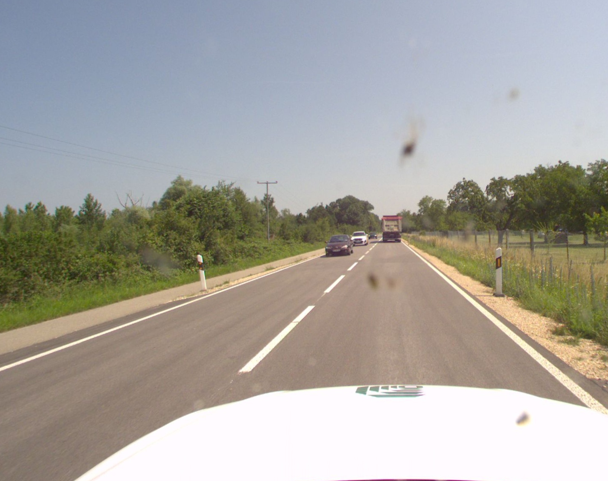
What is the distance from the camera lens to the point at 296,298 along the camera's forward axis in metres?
10.0

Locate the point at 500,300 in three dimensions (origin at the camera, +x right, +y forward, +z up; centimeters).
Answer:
(448, 870, -135)

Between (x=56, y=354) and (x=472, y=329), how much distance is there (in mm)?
5993

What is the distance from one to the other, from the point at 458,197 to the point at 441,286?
33253mm

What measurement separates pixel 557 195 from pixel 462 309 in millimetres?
48138

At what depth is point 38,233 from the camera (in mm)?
34846

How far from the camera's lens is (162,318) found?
9153 millimetres

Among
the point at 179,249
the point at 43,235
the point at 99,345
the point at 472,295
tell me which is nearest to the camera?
the point at 99,345

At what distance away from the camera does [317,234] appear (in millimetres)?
52463

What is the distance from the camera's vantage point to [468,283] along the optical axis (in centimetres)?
1141

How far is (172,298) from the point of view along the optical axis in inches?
543

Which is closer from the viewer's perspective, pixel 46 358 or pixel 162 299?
pixel 46 358

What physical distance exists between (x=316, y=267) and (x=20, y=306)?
1069 centimetres

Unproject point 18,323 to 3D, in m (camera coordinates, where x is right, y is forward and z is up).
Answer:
(-6.18, 10.77, -1.81)

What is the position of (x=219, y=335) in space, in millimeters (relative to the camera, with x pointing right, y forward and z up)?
(-1222, 6894, -1454)

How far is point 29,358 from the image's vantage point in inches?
268

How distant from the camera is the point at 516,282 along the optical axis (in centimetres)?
866

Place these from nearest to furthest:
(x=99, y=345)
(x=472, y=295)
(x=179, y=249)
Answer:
(x=99, y=345), (x=472, y=295), (x=179, y=249)

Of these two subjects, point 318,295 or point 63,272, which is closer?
point 318,295

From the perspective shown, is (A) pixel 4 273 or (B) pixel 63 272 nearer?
(A) pixel 4 273

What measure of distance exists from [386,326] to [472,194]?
36.2 meters

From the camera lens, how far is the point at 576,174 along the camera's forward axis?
36.4 metres

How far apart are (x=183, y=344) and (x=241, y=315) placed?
6.63ft
